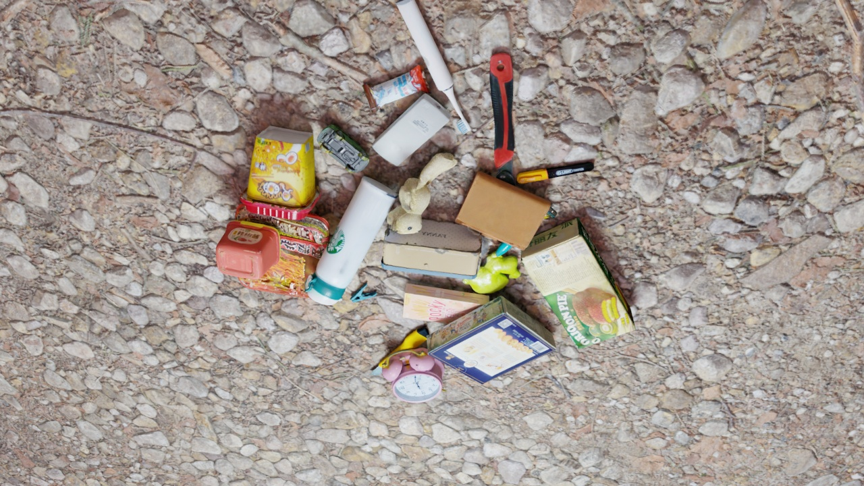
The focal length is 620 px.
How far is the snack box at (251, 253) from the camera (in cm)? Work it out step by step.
Opposite edges: (215, 249), (280, 249)
True size across the view ~ 10.6 cm
Apparent size = 280 - 215 = 65 px
Distance = focal length * true size / apparent size = 620 * 10.6 / 65 = 101.1 cm
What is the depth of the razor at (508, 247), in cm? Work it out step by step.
Opposite edges: (494, 254), (555, 210)
True size across the view ~ 13.0 cm
Apparent size = sqrt((555 - 494)**2 + (254 - 210)**2) = 75 px
Distance = focal length * true size / apparent size = 620 * 13.0 / 75 = 107.5 cm
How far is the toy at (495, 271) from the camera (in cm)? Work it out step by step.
Opposite edges: (471, 288), (516, 256)
True size across the view ~ 10.0 cm
Apparent size = sqrt((516 - 471)**2 + (288 - 256)**2) = 55 px
Distance = focal length * true size / apparent size = 620 * 10.0 / 55 = 112.7 cm
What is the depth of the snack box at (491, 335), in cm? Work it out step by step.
Opposite edges: (427, 339), (554, 348)
True size across the view ~ 24.3 cm
Apparent size = sqrt((554 - 427)**2 + (348 - 339)**2) = 127 px
Distance = focal length * true size / apparent size = 620 * 24.3 / 127 = 118.6 cm
